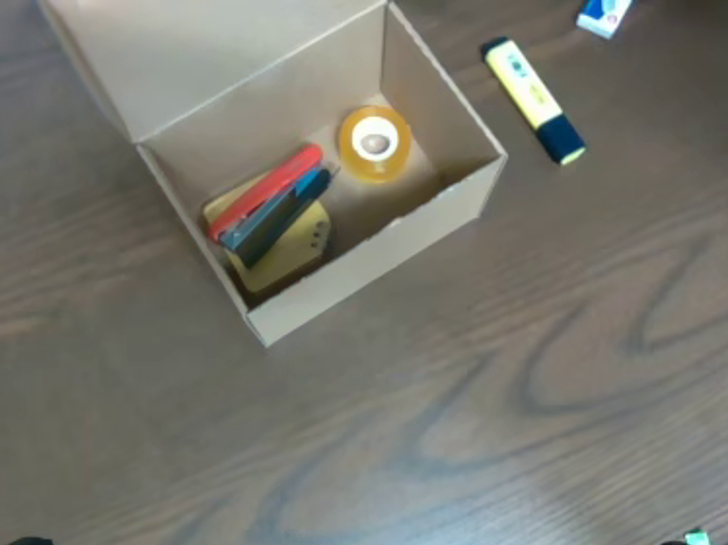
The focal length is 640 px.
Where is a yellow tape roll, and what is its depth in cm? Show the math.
Position in the image: (374, 133)
Edges: (337, 144), (411, 144)
Apparent size = 411 - 337 = 74 px
Real size ≈ 5.7 cm
Distance = focal length * real size / apparent size = 640 * 5.7 / 74 = 49.3 cm
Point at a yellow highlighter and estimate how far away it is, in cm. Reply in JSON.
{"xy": [501, 51], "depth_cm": 49.9}
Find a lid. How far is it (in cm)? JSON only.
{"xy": [168, 49], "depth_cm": 41.5}
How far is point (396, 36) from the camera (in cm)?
42.3
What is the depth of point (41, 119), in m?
0.508
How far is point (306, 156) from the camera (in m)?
0.462
